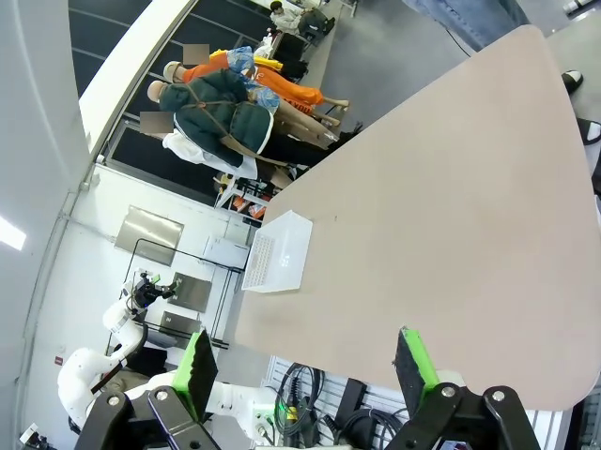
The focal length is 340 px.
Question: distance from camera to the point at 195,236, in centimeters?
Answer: Roughly 444.8cm

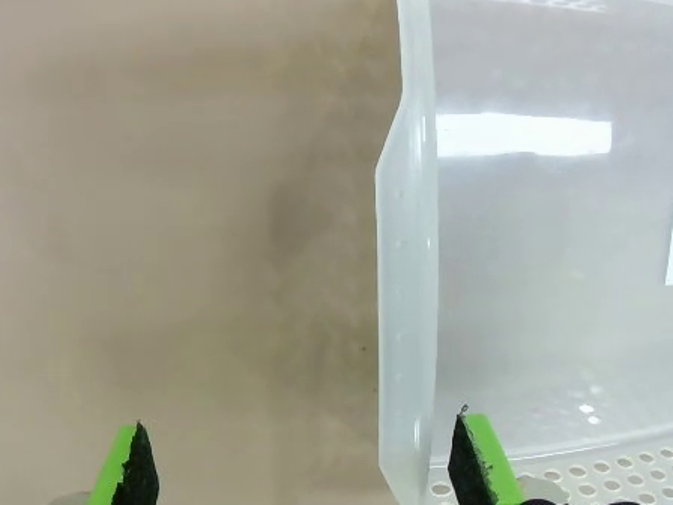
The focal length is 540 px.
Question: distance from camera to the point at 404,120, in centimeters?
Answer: Roughly 10.4cm

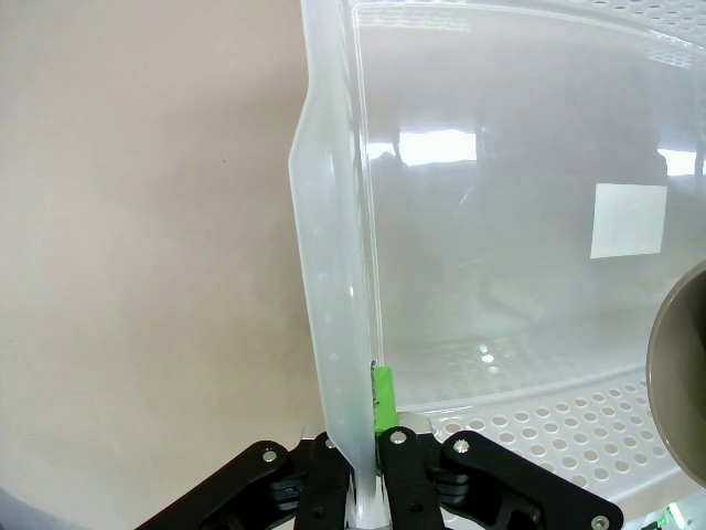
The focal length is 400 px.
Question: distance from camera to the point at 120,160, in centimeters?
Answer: Roughly 16.5cm

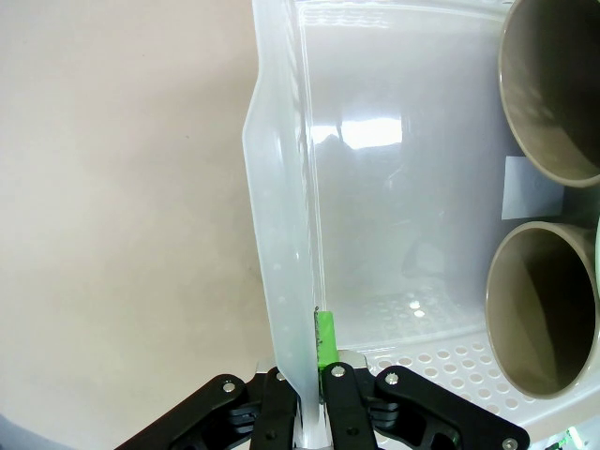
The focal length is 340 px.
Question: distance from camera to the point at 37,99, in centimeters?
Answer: Roughly 15.8cm

